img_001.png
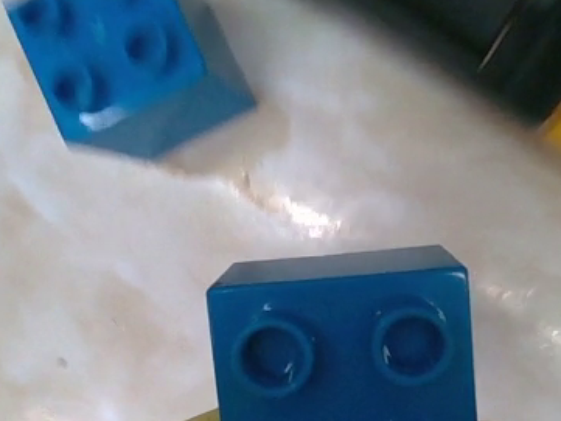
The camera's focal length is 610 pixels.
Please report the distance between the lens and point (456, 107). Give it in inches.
About 6 inches.
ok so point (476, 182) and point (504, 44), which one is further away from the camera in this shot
Point (476, 182).
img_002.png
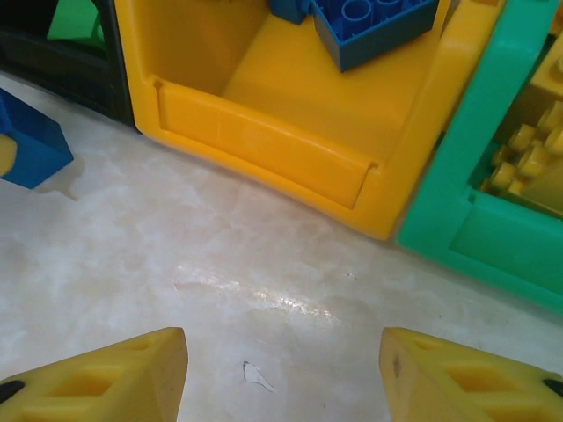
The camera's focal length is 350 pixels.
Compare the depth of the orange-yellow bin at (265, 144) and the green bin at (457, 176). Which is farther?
The orange-yellow bin.
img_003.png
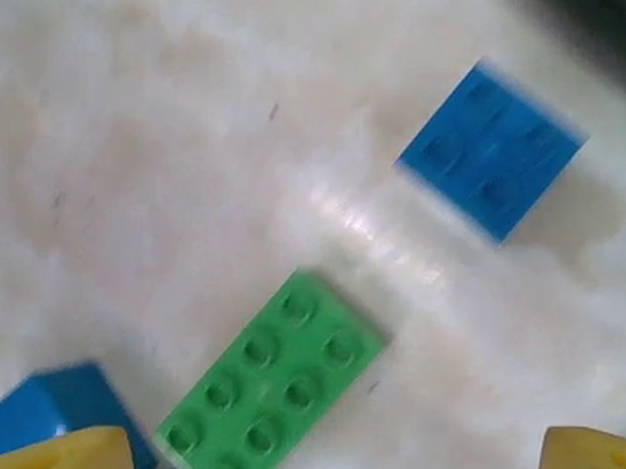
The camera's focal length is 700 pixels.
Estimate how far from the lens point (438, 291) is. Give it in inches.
About 8 inches.
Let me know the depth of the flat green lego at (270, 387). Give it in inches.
About 7 inches.
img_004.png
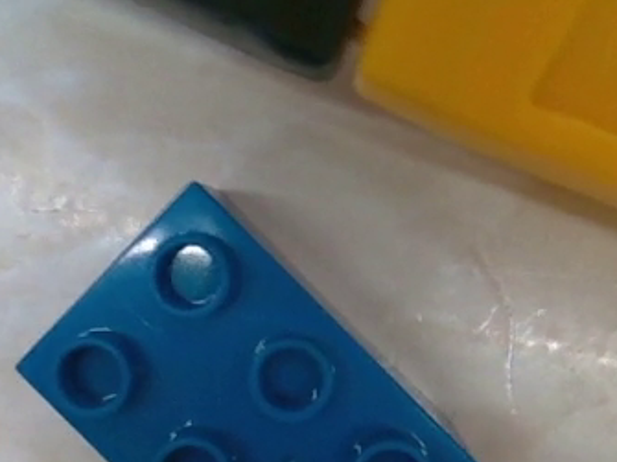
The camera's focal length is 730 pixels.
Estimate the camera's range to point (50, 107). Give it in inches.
About 4 inches.
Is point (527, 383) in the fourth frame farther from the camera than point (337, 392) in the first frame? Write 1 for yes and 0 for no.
1
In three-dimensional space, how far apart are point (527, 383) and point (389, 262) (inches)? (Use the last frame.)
About 1 inch.
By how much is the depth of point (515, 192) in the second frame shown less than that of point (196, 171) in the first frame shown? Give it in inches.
2 inches.
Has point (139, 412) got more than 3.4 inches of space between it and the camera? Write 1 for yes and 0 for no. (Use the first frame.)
1
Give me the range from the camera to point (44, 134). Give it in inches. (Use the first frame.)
About 7 inches.
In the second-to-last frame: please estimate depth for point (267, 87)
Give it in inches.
About 9 inches.
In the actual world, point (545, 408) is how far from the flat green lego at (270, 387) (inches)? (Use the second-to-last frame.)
About 3 inches.
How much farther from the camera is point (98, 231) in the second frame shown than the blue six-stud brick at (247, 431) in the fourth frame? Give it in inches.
4 inches.
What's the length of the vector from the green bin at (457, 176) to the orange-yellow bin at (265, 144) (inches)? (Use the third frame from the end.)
About 3 inches.
